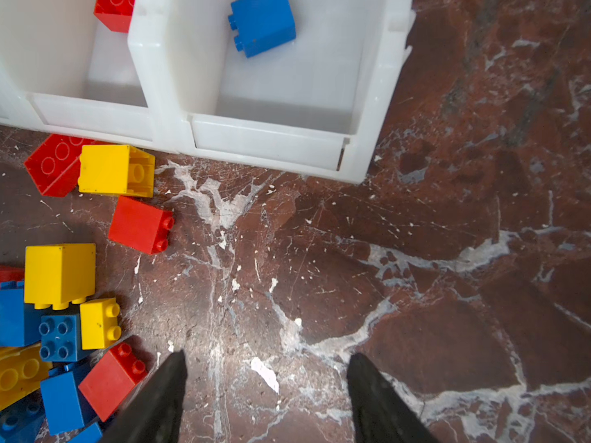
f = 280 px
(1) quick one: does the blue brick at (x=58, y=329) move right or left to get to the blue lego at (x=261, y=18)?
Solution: right
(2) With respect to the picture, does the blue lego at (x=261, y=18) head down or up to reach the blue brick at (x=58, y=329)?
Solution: down
